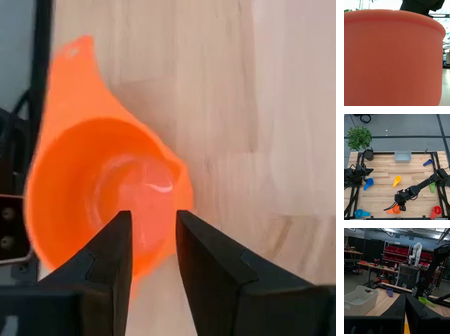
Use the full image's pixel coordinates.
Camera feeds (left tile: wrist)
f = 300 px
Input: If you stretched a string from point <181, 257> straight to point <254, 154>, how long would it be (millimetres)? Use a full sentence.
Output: The distance of point <181, 257> from point <254, 154> is about 95 millimetres.
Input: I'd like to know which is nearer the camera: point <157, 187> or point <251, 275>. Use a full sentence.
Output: Comparing point <157, 187> with point <251, 275>, the nearer to the camera is point <251, 275>.
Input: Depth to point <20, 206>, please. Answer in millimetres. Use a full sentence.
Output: The distance between the lens and point <20, 206> is 192 millimetres.
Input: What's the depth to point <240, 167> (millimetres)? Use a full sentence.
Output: In this image, the depth of point <240, 167> is roughly 176 millimetres.
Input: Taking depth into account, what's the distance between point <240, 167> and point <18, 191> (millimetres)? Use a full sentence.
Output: The actual distance between point <240, 167> and point <18, 191> is close to 147 millimetres.
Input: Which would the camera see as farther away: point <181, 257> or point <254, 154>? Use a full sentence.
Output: Comparing point <254, 154> and point <181, 257>, the more distant object is point <254, 154>.
